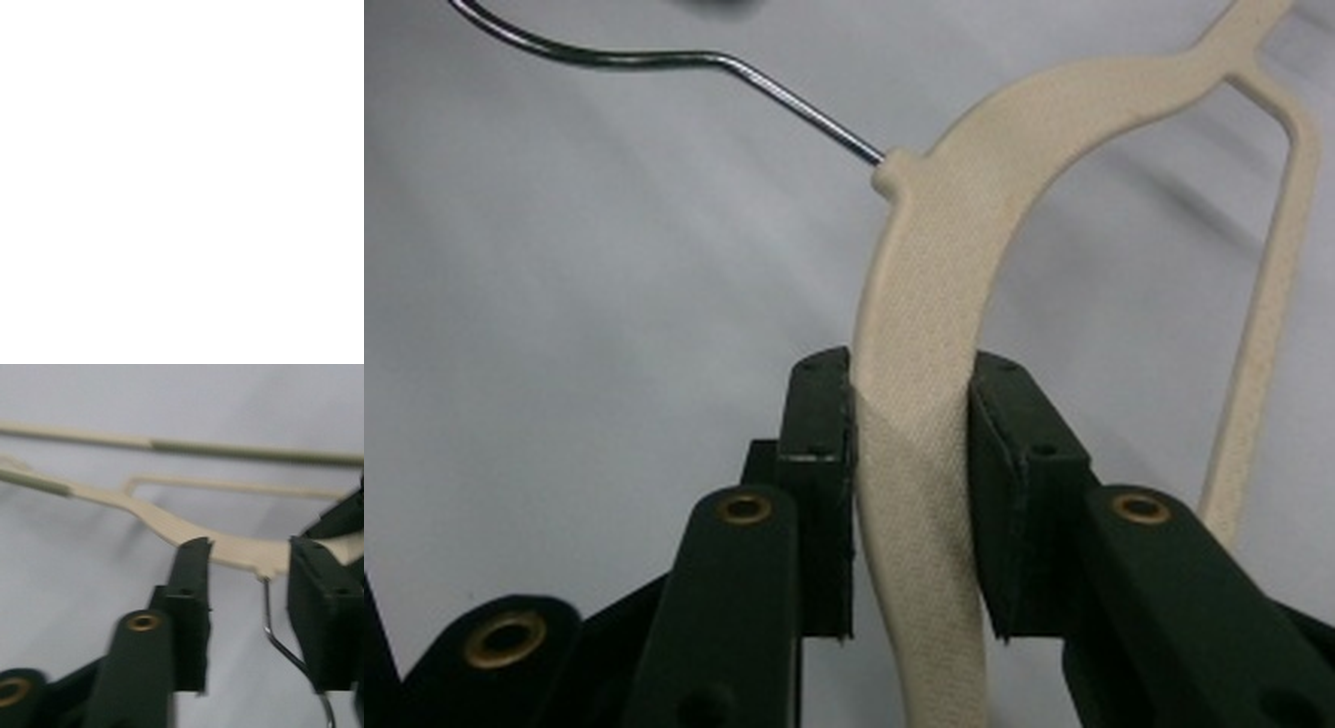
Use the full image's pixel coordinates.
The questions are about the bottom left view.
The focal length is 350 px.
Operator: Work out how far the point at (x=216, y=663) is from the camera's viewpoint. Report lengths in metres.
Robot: Close to 0.170 metres.
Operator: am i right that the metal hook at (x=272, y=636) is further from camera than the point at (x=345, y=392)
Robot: nope
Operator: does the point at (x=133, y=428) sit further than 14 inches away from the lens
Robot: nope
